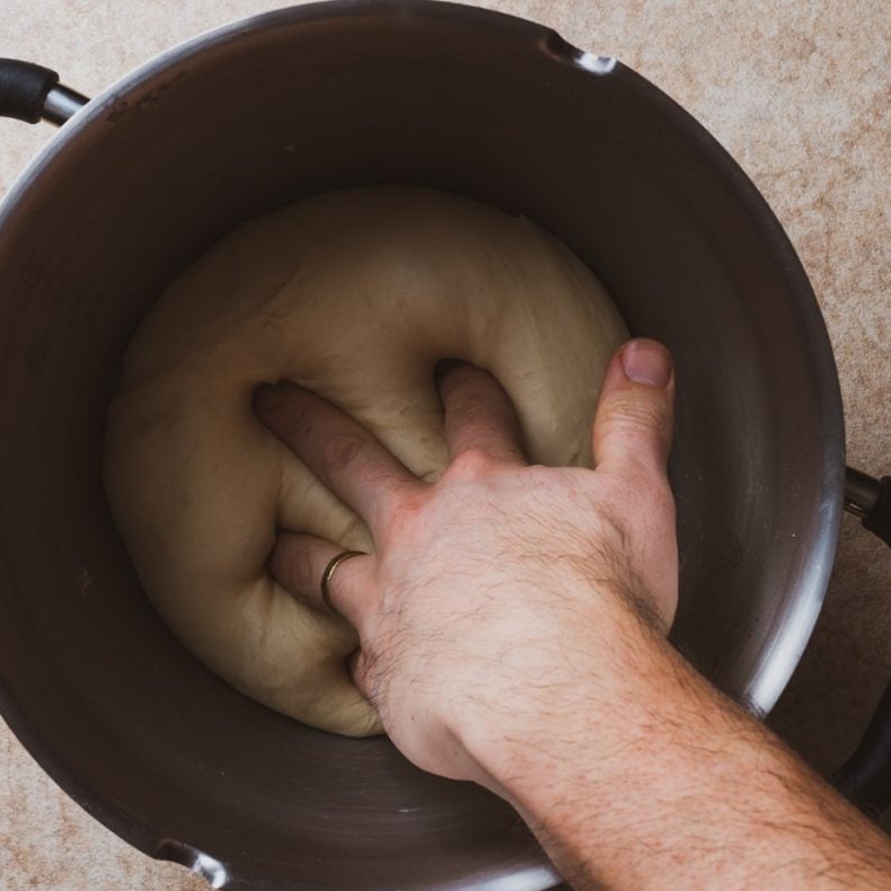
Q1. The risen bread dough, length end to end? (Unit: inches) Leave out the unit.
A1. 6.9

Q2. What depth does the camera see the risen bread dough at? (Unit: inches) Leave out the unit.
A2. 21.9

